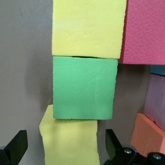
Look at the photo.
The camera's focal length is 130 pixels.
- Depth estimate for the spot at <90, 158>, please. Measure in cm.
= 13.7
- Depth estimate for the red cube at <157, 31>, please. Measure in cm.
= 12.0
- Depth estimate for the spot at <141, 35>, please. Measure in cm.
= 12.0
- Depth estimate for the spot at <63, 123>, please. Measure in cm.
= 12.9
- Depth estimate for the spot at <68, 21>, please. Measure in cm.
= 11.1
